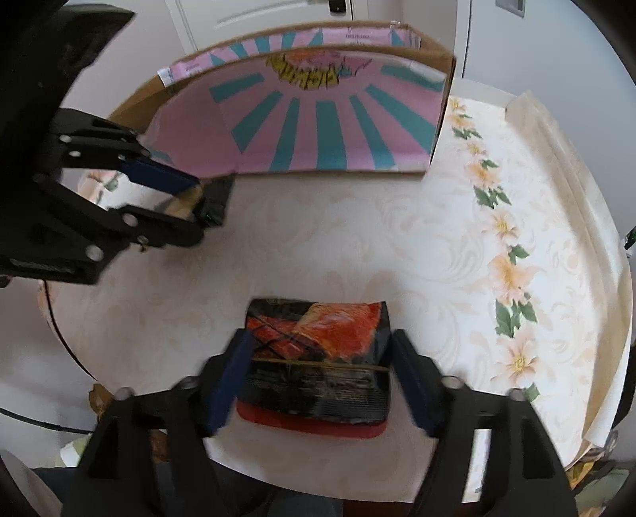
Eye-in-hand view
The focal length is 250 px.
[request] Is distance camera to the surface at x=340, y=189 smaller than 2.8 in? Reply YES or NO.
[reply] NO
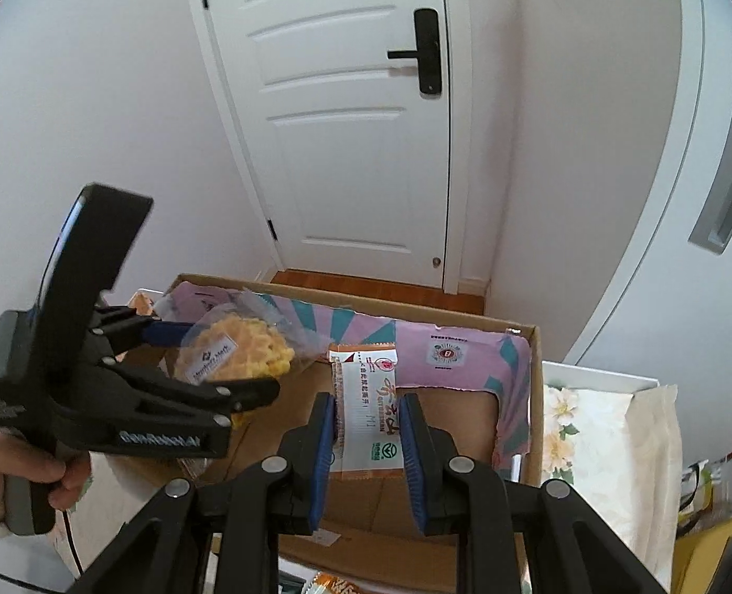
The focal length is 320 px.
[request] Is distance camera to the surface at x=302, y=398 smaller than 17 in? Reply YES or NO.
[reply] YES
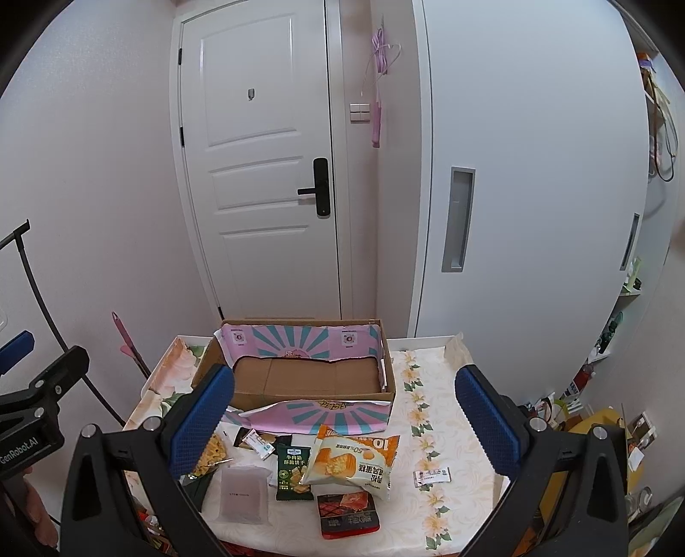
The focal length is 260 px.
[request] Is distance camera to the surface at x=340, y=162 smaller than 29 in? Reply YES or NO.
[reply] NO
